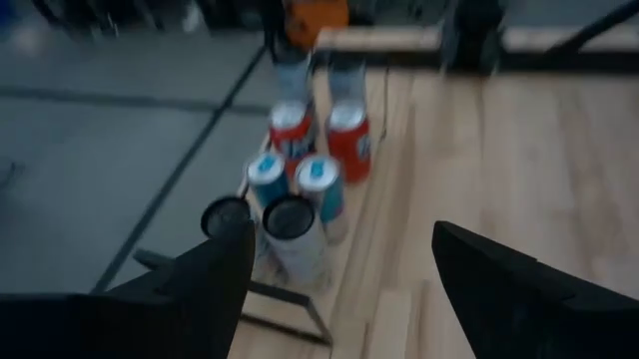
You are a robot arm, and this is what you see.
How far should the end effector advance along its axis to be level with the canned beverage at (320, 184)?

24.6 cm forward.

If we only count the gripper's forward direction, how far is the white can at (292, 223) from the fingertips?

About 18.5 cm, forward only.

Does reaching the blue-tabbed can at (267, 179) mean moving the hand left or right?

Easy: left.

Work out how far left or right the white can at (292, 223) is from the claw.

I'd say 4.0 cm left.

Which way, and how far, should the hand shift sideways to be centered on the canned beverage at (320, 184)?

It's 1.2 cm left.

